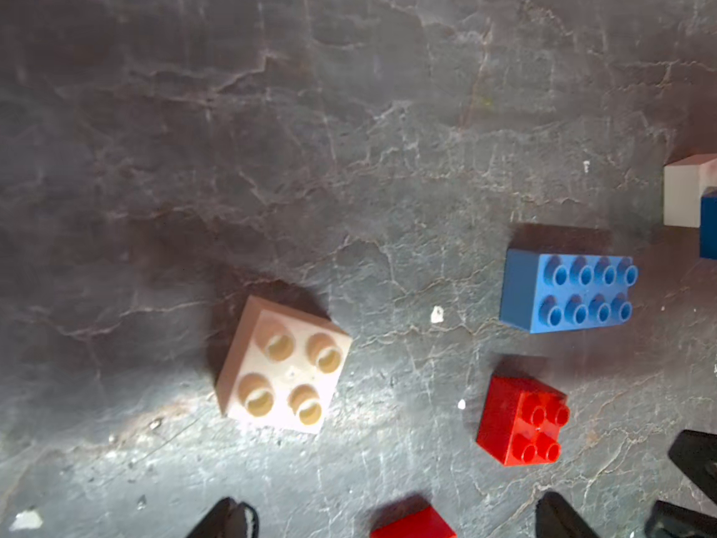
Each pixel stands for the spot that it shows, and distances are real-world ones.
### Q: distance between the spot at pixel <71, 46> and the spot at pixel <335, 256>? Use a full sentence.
The direct distance between the spot at pixel <71, 46> and the spot at pixel <335, 256> works out to 8.9 centimetres.

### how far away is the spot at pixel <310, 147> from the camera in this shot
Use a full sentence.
From the viewpoint of this photo, the spot at pixel <310, 147> is 14.1 centimetres away.

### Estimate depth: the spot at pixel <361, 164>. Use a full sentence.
The distance from the camera to the spot at pixel <361, 164> is 15.0 centimetres.

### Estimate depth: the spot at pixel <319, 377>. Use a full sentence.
The camera sees the spot at pixel <319, 377> at a depth of 13.3 centimetres.

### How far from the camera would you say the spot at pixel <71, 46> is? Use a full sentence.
Relative to the camera, the spot at pixel <71, 46> sits at a depth of 11.3 centimetres.

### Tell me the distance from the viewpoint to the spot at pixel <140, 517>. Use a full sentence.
The z-distance from the camera to the spot at pixel <140, 517> is 13.6 centimetres.

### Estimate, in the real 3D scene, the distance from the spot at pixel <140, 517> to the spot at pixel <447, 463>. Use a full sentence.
The direct distance between the spot at pixel <140, 517> and the spot at pixel <447, 463> works out to 12.1 centimetres.

